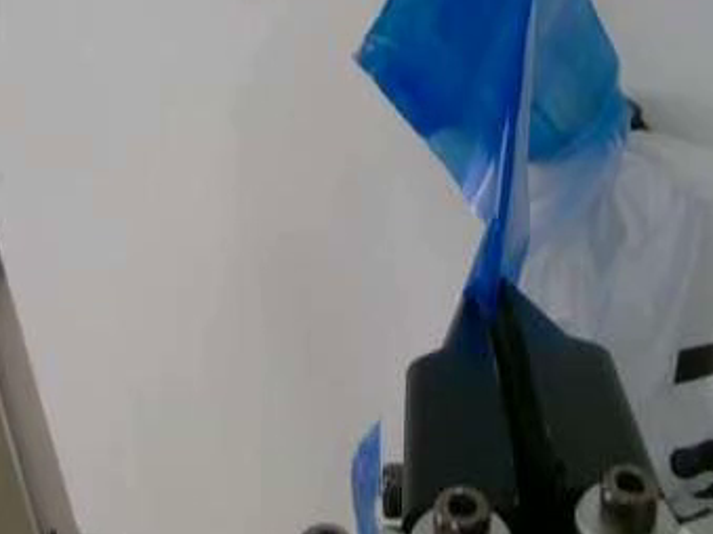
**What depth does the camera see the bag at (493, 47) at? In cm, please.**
~15.6 cm

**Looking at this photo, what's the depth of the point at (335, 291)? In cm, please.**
~56.3 cm

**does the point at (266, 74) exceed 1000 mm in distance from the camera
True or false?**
False

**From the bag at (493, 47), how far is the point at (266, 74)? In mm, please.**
~462 mm

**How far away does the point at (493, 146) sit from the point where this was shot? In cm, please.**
~15.7 cm

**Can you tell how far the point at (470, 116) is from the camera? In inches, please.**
~6.2 in

